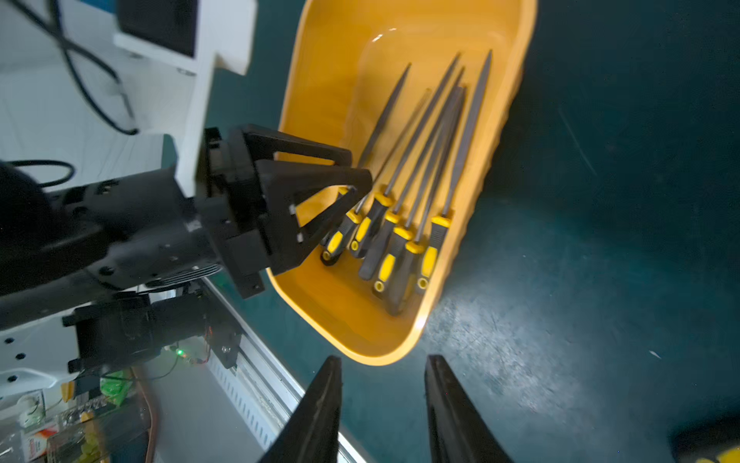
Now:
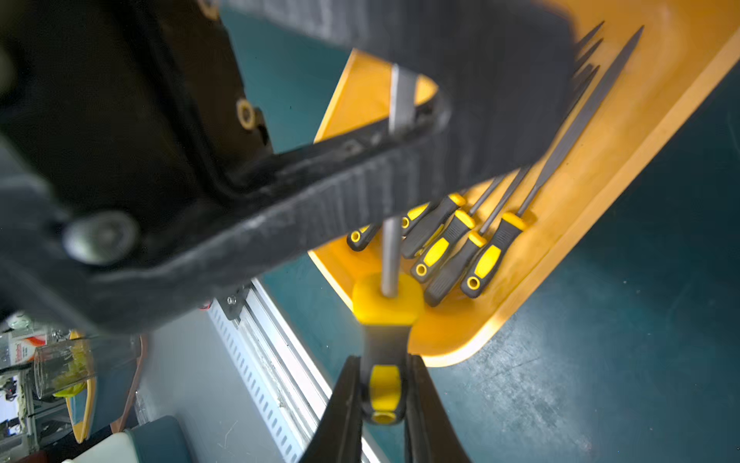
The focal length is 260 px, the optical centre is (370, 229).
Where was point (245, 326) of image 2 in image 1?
[242, 372]
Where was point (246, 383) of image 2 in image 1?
[250, 427]
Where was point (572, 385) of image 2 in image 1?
[507, 354]
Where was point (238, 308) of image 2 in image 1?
[234, 355]
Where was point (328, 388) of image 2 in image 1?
hidden
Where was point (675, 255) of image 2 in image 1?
[553, 226]
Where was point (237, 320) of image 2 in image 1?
[234, 366]
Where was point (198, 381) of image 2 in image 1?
[207, 437]
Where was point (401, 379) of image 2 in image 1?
moved
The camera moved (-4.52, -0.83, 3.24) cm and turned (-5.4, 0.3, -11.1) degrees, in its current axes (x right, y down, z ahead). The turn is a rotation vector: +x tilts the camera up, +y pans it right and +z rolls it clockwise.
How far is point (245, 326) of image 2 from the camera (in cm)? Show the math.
In image 1: (242, 372)
Lens distortion: small, but non-square pixels can throw off triangulation
Depth by eye ≈ 34.8 cm
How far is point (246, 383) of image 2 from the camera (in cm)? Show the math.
In image 1: (250, 427)
Lens distortion: small, but non-square pixels can throw off triangulation
Depth by eye ≈ 35.0 cm
